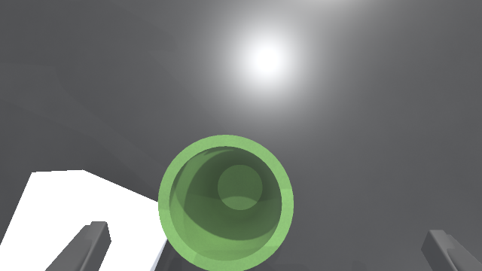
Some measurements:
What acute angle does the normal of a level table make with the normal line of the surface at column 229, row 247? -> Approximately 86°.
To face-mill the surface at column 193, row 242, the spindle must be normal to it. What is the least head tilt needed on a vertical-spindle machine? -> Approximately 87°.
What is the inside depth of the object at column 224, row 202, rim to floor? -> Approximately 83 mm.
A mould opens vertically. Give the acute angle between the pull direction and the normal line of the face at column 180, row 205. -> Approximately 86°.
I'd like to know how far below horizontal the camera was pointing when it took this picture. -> Approximately 84°.
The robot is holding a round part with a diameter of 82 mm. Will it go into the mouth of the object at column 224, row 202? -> No.
